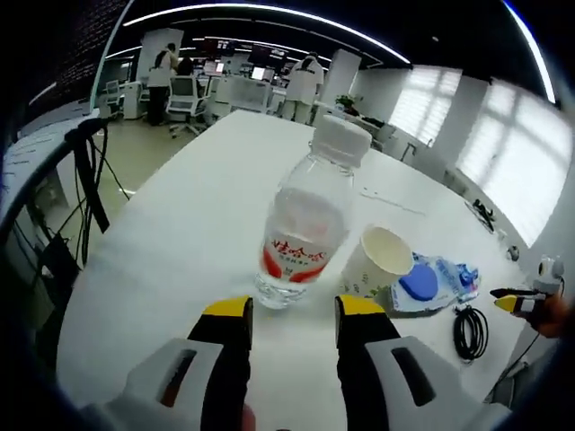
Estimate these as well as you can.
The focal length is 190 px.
| more remote of the point at 388,91 and the point at 374,181 | The point at 388,91 |
| the point at 181,229 observed depth | 221 millimeters |
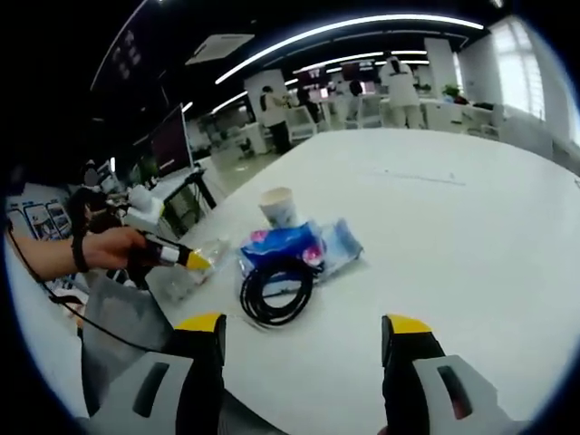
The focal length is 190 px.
| more remote of the point at 449,220 and the point at 339,299 | The point at 449,220 |
| the point at 197,114 observed depth | 4048 millimeters |
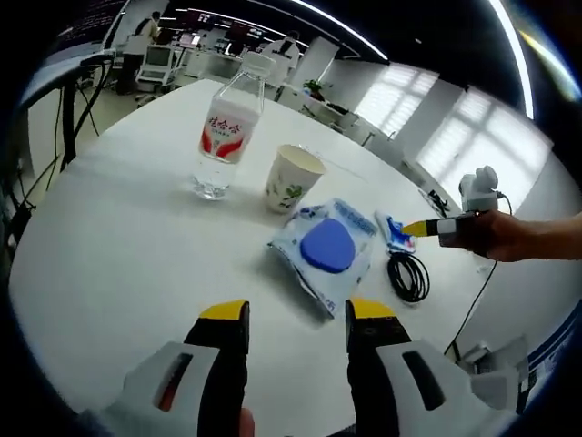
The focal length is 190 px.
| more remote of the point at 342,262 and the point at 349,223 | The point at 349,223 |
| the point at 395,200 observed depth | 680 millimeters |
